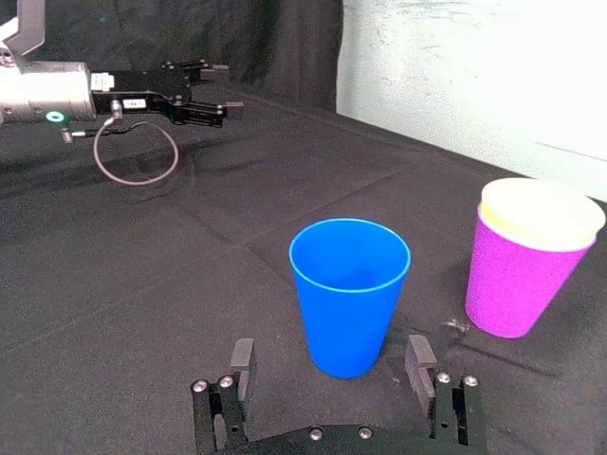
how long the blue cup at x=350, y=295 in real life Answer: ~92 mm
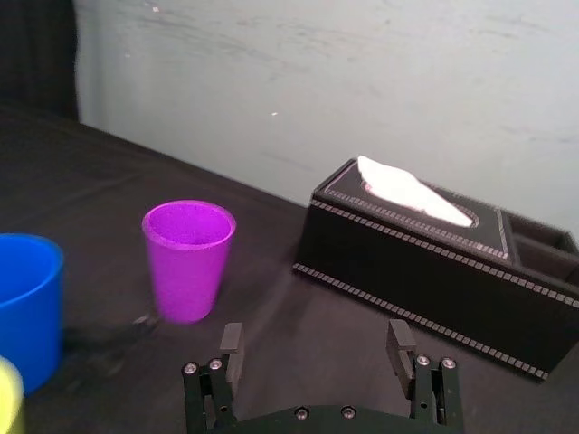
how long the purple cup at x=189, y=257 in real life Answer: ~95 mm
